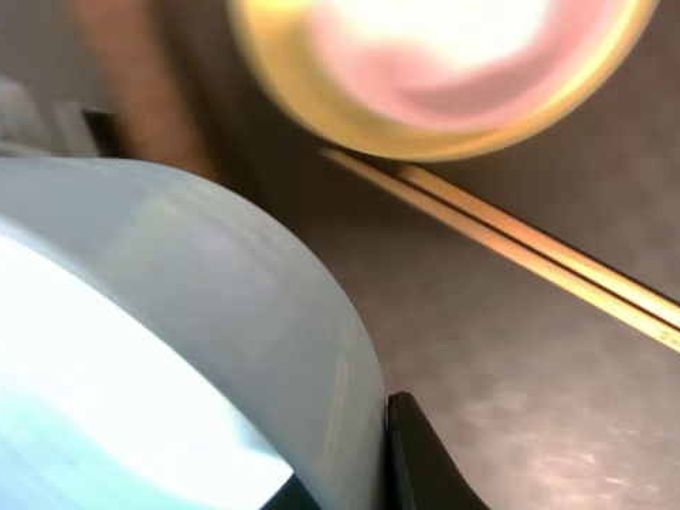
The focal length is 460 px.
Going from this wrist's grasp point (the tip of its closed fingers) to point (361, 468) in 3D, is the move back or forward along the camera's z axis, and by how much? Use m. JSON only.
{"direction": "back", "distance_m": 0.027}

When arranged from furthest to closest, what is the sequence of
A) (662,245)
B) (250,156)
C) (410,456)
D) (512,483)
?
(250,156)
(512,483)
(662,245)
(410,456)

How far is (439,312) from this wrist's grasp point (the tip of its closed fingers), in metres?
0.12

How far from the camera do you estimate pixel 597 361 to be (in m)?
0.19

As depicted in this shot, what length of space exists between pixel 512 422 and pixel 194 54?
248 millimetres

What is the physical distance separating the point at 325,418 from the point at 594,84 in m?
0.19

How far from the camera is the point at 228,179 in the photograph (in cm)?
25.1

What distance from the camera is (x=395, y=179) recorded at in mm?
216

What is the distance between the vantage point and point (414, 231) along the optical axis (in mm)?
214

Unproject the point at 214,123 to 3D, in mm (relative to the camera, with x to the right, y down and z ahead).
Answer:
(-67, -71, 253)

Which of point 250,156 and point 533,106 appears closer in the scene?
point 533,106

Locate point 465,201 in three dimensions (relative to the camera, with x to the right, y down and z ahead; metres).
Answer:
(0.057, -0.024, 0.204)

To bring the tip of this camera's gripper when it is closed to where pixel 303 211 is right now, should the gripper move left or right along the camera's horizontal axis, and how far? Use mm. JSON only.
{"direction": "left", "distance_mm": 24}

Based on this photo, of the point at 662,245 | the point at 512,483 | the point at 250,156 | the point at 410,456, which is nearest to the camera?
the point at 410,456

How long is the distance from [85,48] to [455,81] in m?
0.23

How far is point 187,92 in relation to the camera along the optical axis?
26.0cm

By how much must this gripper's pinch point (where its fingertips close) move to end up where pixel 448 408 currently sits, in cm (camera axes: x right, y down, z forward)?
(4.5, 3.8, 11.6)

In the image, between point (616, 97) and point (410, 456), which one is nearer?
point (410, 456)

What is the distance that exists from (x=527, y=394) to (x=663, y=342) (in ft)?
0.19

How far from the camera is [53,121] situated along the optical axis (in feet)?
0.97

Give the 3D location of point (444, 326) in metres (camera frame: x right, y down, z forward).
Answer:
(0.049, 0.033, 0.211)

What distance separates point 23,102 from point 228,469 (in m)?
0.29

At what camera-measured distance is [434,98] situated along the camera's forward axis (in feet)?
0.66

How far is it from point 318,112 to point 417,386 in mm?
139

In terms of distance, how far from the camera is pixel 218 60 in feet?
0.82

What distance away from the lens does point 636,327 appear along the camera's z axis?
0.594 ft
